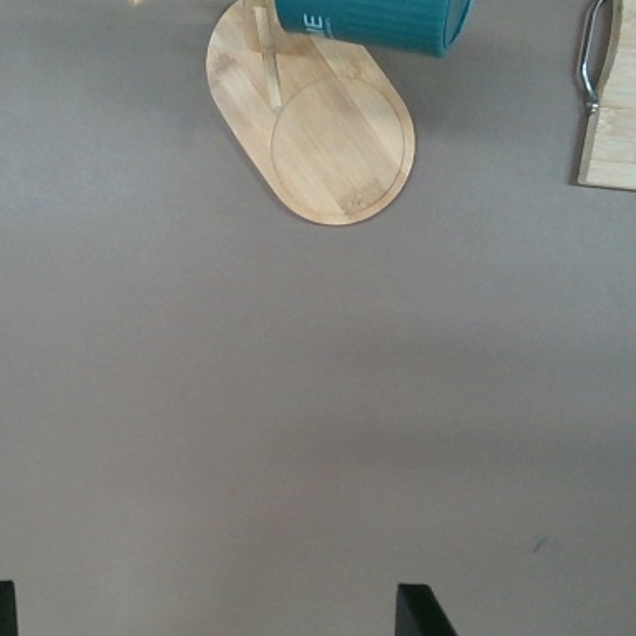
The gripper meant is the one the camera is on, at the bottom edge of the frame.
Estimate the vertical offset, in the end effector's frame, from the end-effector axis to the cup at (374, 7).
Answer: 24 centimetres up
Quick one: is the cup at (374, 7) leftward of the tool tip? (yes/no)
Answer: no
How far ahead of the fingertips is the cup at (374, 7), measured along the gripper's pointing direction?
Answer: 19 centimetres
